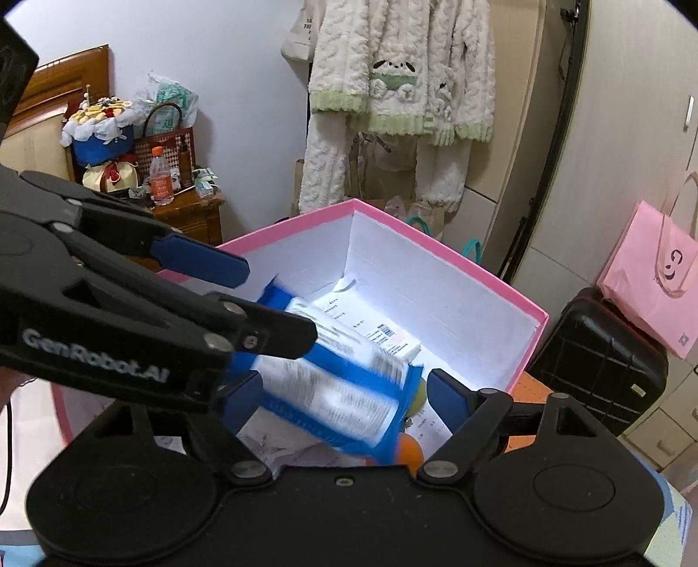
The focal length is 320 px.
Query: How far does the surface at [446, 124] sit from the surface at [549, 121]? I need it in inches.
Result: Straight line: 16.6 inches.
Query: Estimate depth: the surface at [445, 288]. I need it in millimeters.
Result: Depth: 266 millimeters.
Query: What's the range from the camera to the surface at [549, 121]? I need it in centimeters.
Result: It's 80.8 centimeters away.
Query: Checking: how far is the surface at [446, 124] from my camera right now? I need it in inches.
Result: Maybe 31.0 inches.
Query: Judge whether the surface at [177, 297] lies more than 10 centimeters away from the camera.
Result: No.
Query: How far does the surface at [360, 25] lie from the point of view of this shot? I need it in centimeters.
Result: Maybe 50.0 centimeters.
